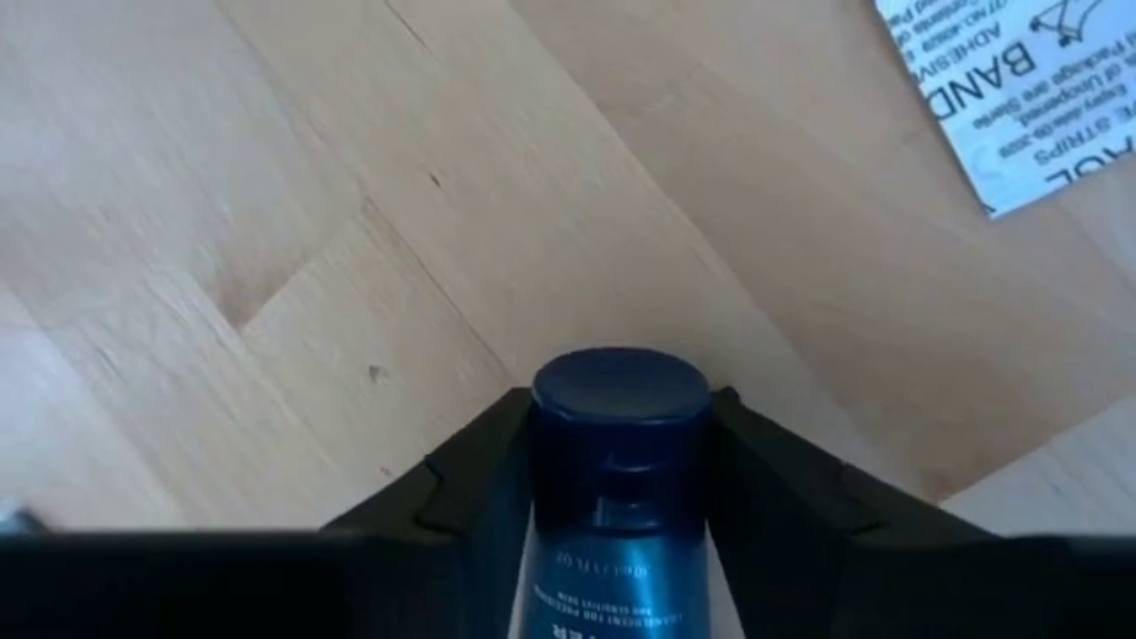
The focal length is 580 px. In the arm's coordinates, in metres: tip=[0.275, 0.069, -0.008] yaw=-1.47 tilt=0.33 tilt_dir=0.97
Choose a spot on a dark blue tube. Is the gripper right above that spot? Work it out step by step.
Dark blue tube: pixel (622, 398)
Spot straight below the gripper: (620, 414)
Error right in the image ≈ 0.003 m
Error up in the image ≈ 0.008 m
Image right, in the arm's axes = (cos(yaw), sin(yaw)) = (cos(-1.47), sin(-1.47)) = (0.101, -0.995)
Image up, in the arm's axes = (-sin(yaw), cos(yaw)) = (0.995, 0.101)
Move = error right × image right + error up × image up = 0.003 × (0.101, -0.995) + 0.008 × (0.995, 0.101) = (0.008, -0.002) m
Target = tip + move = (0.275, 0.069) + (0.008, -0.002) = (0.283, 0.067) m
Distance to move = √(0.008² + (-0.002)²) = 0.008 m
Lined up (within 0.02 m)? 0.008 < 0.02, so yes
